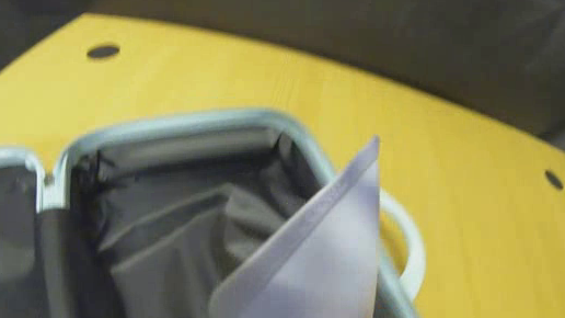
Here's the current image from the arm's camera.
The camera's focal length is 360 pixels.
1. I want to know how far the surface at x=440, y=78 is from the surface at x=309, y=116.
around 284 mm
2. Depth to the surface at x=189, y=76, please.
around 472 mm
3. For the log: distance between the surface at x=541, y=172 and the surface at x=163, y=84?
around 680 mm
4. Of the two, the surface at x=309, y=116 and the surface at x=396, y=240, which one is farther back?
the surface at x=309, y=116
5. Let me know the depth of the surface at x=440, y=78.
around 569 mm
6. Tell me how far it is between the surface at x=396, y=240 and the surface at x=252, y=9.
around 446 mm
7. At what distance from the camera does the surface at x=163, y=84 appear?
around 447 mm
